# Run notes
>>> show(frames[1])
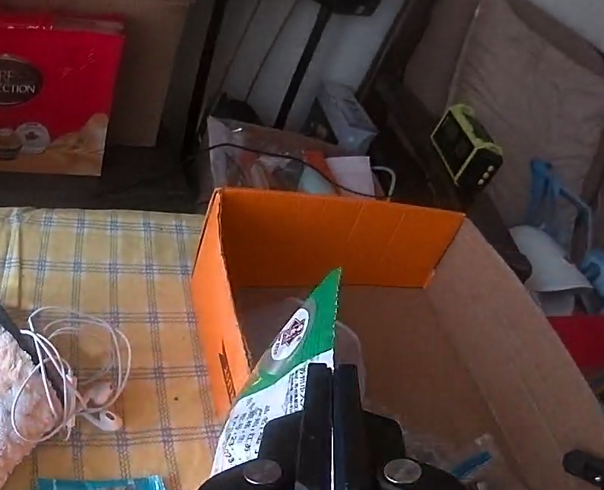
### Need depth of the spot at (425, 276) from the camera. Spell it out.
Four hundred fifty-six millimetres

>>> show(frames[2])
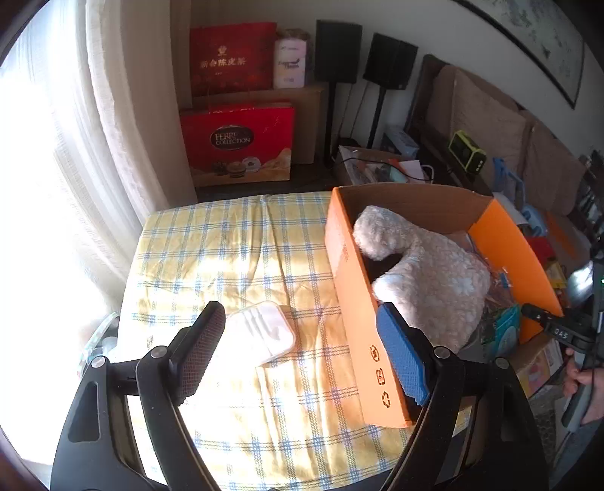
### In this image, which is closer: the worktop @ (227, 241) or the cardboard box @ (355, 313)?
The cardboard box

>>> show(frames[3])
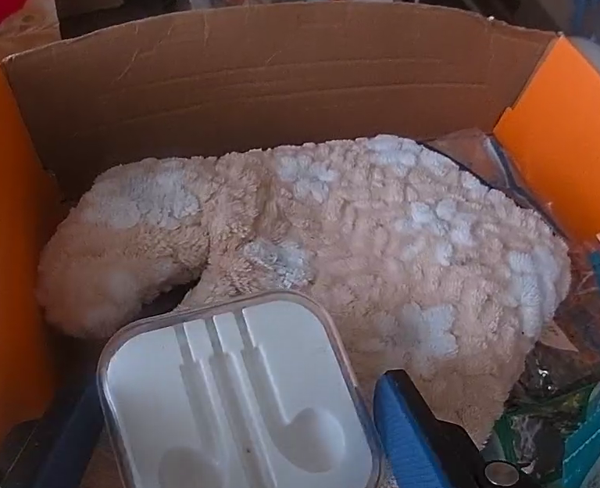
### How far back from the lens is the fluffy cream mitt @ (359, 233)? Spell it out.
One hundred eighty-one millimetres

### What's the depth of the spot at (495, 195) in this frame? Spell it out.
One hundred eighty-nine millimetres

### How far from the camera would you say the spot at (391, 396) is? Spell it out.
One hundred four millimetres

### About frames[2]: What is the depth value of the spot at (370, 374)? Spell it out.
One hundred sixty-four millimetres

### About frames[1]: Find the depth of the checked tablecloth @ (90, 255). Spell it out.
Three hundred fifty-two millimetres

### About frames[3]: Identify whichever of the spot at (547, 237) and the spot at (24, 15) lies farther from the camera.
The spot at (24, 15)

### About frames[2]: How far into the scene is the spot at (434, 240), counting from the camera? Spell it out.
Two hundred sixty-one millimetres

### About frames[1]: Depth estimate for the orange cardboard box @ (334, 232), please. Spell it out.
Three hundred seventy-nine millimetres

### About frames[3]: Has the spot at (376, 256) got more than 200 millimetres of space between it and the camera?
No

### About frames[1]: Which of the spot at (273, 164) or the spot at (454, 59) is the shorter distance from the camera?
The spot at (273, 164)

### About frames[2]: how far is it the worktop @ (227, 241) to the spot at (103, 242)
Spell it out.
Two hundred fifty-seven millimetres

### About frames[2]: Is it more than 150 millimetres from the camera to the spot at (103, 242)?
Yes

